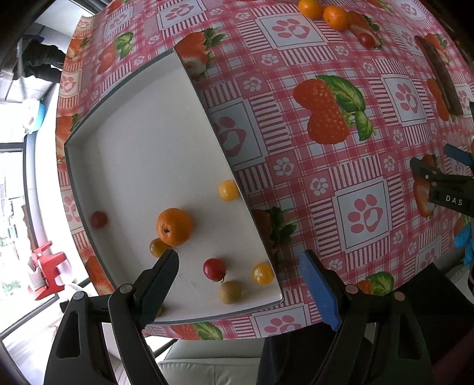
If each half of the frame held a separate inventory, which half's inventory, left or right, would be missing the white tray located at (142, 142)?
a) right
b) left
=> a) right
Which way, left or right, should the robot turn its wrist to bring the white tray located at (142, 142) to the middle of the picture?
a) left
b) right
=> a) left
